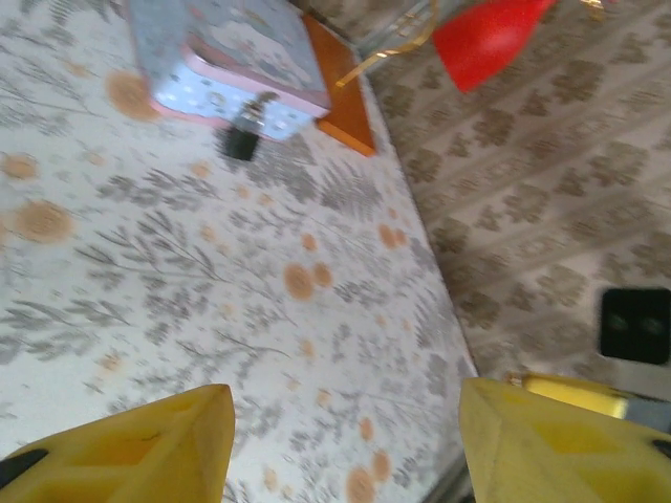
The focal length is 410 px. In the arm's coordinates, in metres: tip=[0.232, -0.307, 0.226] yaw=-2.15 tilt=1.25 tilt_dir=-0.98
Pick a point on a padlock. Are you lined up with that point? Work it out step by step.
Padlock: pixel (241, 136)
Going straight down, the gripper lands at: (39, 478)
Gap right in the picture ~ 0.059 m
Gap up in the picture ~ 0.295 m
Picture right, in the arm's axes = (cos(yaw), sin(yaw)) = (cos(-2.15), sin(-2.15)) = (-0.547, -0.837)
Picture up, in the arm's axes = (-sin(yaw), cos(yaw)) = (0.837, -0.547)
Move = gap right * picture right + gap up * picture up = 0.059 * (-0.547, -0.837) + 0.295 * (0.837, -0.547) = (0.215, -0.211) m
New position = tip + move = (0.232, -0.307) + (0.215, -0.211) = (0.447, -0.518) m
Length of the move = sqrt(0.215**2 + (-0.211)**2) = 0.301 m
Lined up (within 0.02 m)? 0.301 >= 0.02, so no
